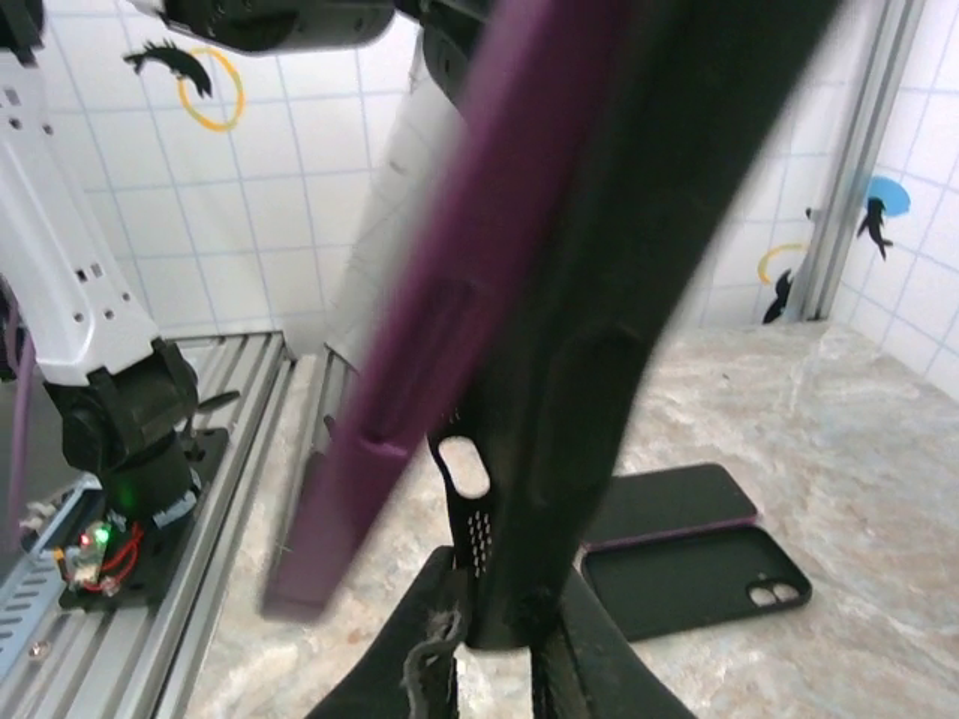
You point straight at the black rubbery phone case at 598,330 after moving 1 cm right and 5 cm up.
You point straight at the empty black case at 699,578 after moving 15 cm right and 25 cm down.
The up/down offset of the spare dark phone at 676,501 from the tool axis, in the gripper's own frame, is 24 cm down.
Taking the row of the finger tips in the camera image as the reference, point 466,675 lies below it.
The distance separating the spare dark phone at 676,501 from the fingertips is 42 cm.
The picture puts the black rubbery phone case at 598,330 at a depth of 5 cm.
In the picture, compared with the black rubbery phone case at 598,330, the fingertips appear lower.
